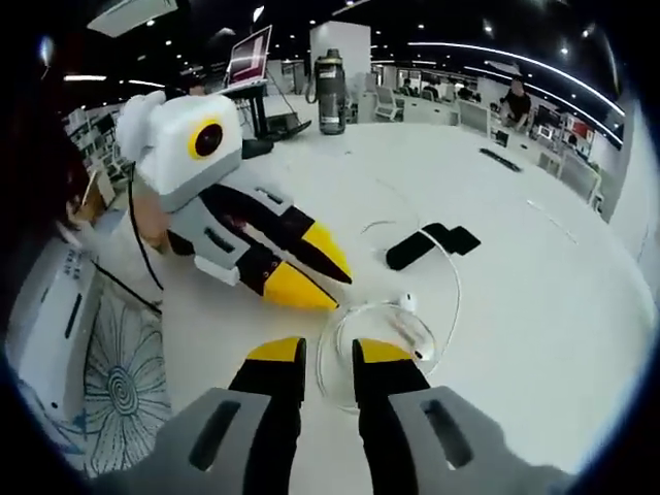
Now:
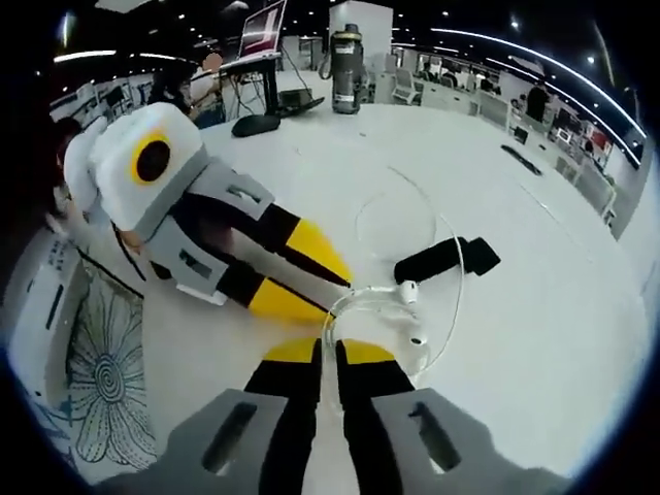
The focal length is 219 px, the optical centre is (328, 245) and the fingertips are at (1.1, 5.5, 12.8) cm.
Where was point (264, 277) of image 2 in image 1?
[281, 260]
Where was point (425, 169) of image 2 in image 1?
[409, 178]
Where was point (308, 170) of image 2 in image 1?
[305, 185]
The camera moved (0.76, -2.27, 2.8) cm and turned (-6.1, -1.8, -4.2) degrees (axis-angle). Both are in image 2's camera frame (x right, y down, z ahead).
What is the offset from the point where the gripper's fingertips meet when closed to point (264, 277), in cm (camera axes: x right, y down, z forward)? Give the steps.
Match in image 1: (281, 260)
Lens distortion: small
With the camera's turn undone = (281, 260) rotated by (6.1, 1.8, 4.2) degrees = (288, 233)
Disparity in y = 233 − 277 = -44 px
Pixels from centre = 233 − 245 = -12 px
Depth = (focal length × move down − pixels from centre × move ahead) ÷ disparity = (219 × (-2.27) − (-12) × 2.8) ÷ (-44) = (-497.13 − (-33.6)) ÷ (-44) = -463.53 ÷ (-44) = 10.5 cm
Right of the camera = (x − centre x) × depth ÷ focal length = (264 − 328) × 10.5 ÷ 219 = -3.1 cm
Down from the camera = (y − centre y) × depth ÷ focal length = (277 − 245) × 10.5 ÷ 219 = 1.5 cm
From the fingertips = (right, down, depth) − fingertips = (-3.1, 1.5, 10.5) − (1.1, 5.5, 12.8) = (-4.2, -4.0, -2.3) cm
Between the fingers? no
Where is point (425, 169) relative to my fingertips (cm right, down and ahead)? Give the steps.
Match in image 1: (409, 178)
Lens distortion: too large to triangulate
Estimated depth ≈ 27.8 cm
Right of the camera ≈ 13.9 cm
Down from the camera ≈ -10.9 cm
From the fingertips = (right, down, depth) − fingertips = (13.9, -10.9, 27.8) − (1.1, 5.5, 12.8) = (12.8, -16.4, 15.0) cm
Between the fingers? no
